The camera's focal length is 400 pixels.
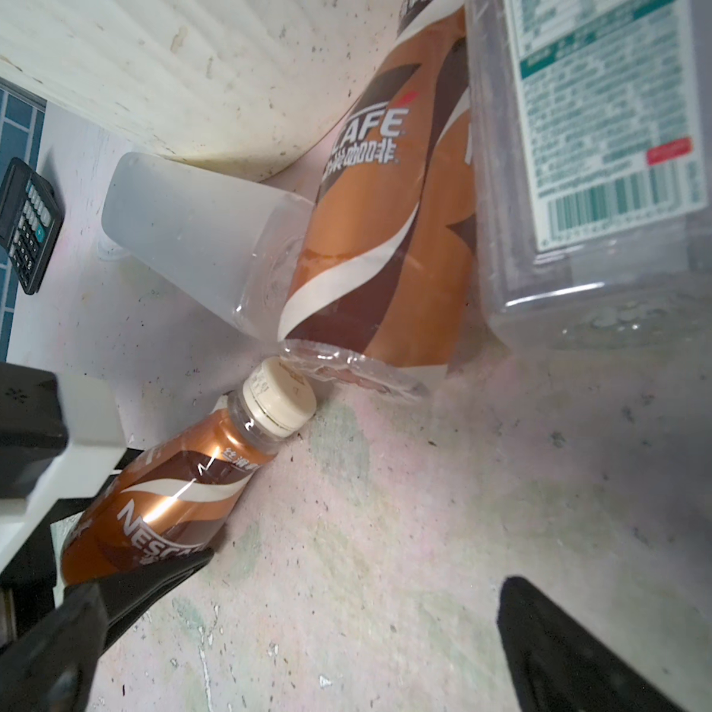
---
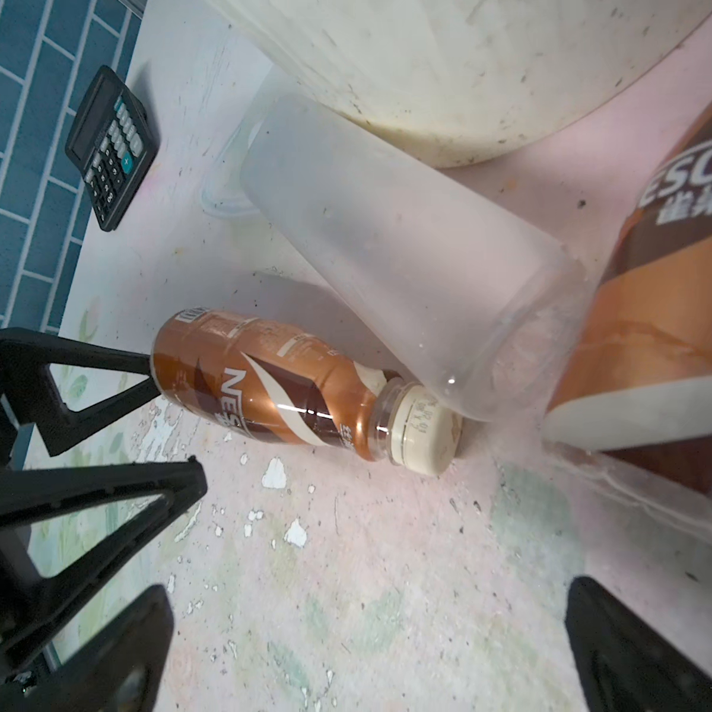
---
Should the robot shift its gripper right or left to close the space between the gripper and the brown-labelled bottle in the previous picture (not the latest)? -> left
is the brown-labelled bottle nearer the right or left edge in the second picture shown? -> left
